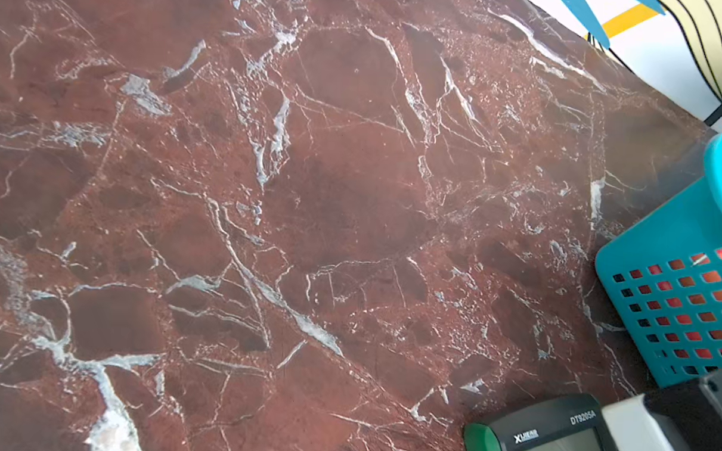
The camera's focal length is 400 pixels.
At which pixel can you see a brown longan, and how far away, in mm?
I'd need a view that shows the brown longan, and this one doesn't.
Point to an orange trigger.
This image doesn't seem to have an orange trigger in it.
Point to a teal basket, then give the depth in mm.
(692, 230), 264 mm
